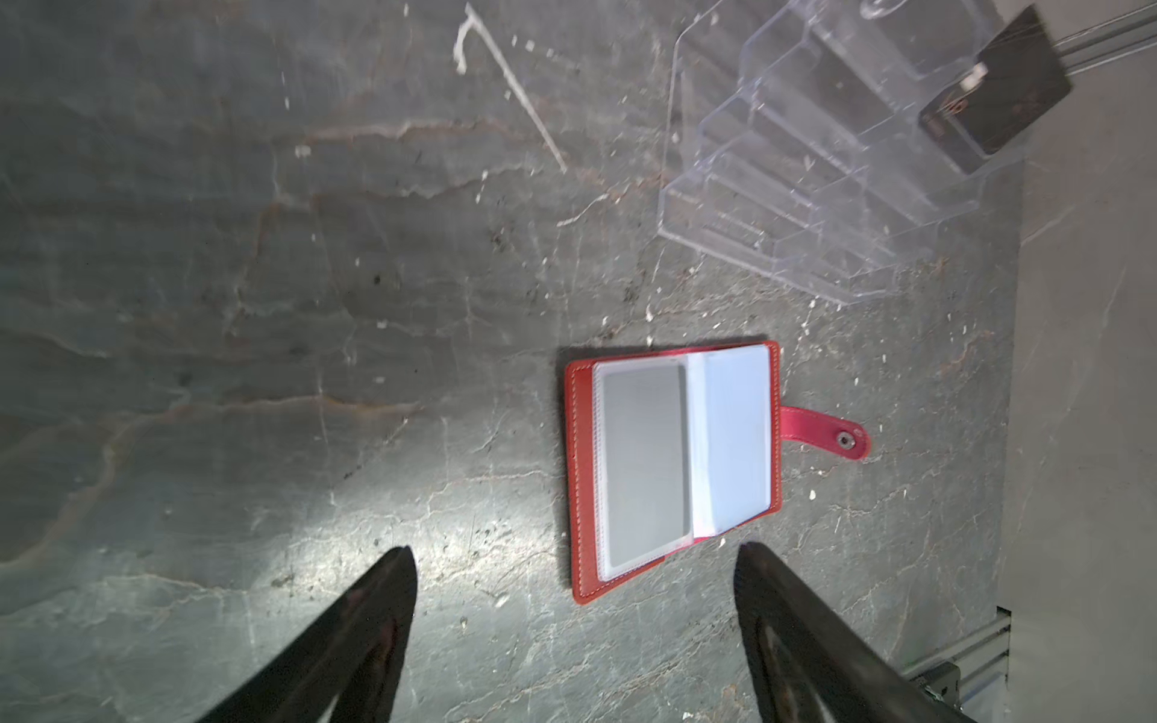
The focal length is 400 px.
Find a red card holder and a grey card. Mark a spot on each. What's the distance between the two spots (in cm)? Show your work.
Red card holder: at (837, 435), depth ≈ 24.4 cm
Grey card: at (645, 468), depth ≈ 20.0 cm
Difference across the image ≈ 12.4 cm
Depth difference = 24.4 - 20.0 = 4.4 cm
Straight-line distance = sqrt(difference across the image^2 + depth difference^2) = sqrt(12.4^2 + 4.4^2) = 13.2 cm
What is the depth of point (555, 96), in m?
0.184
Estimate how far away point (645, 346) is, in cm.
21.4
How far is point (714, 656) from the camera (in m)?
0.244
